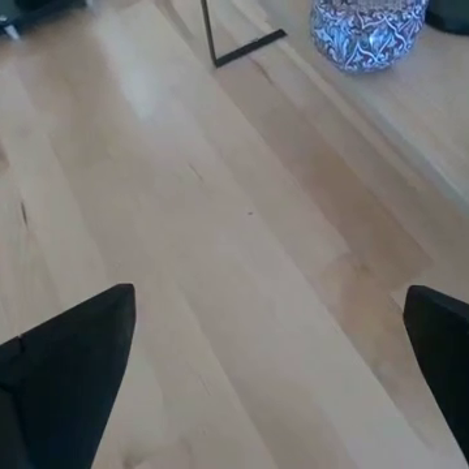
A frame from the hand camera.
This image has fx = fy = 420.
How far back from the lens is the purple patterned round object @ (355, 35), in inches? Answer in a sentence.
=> The purple patterned round object @ (355, 35) is at a depth of 8.6 in.
